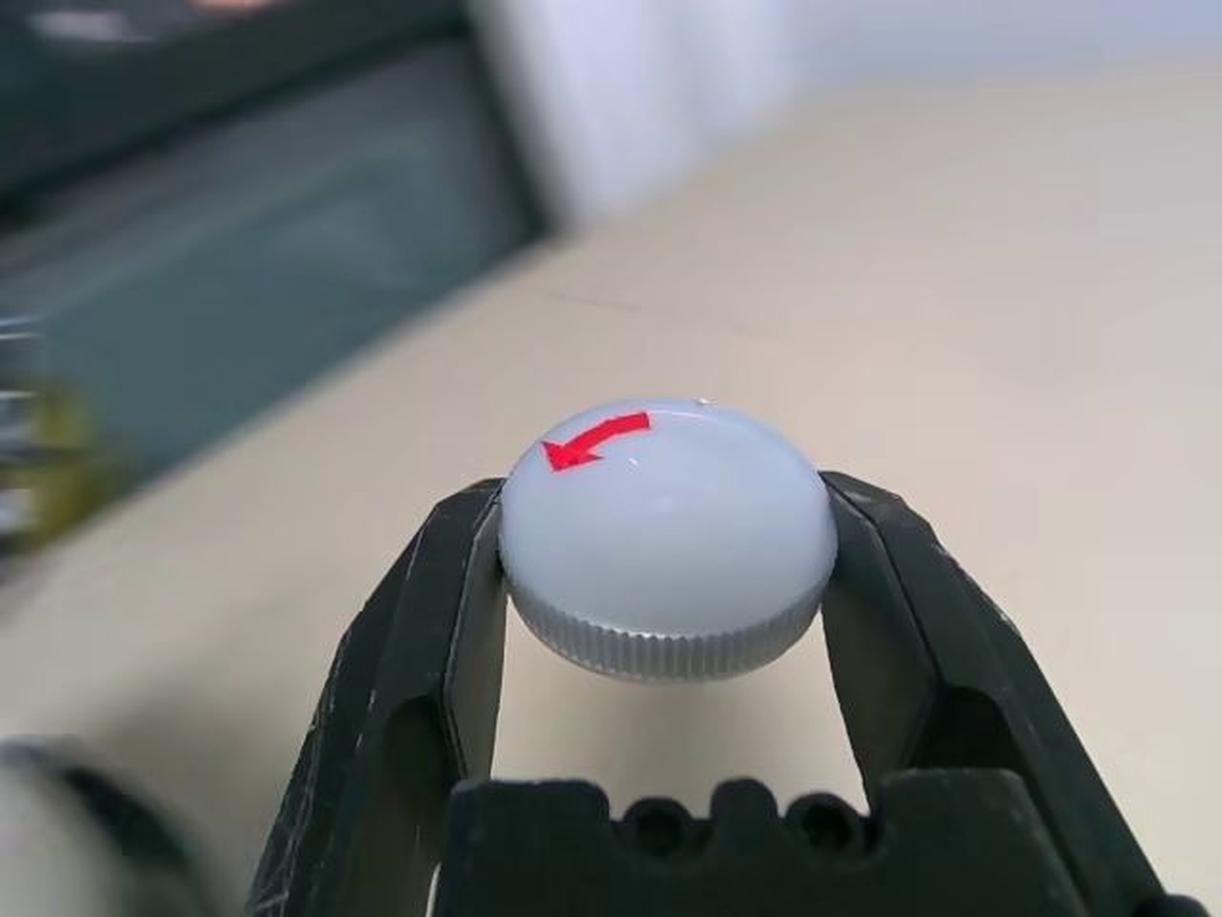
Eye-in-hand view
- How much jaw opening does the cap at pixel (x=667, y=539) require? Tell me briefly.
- 0.049 m or so.
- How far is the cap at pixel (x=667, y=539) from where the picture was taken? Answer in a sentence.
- I'd say 0.105 m.
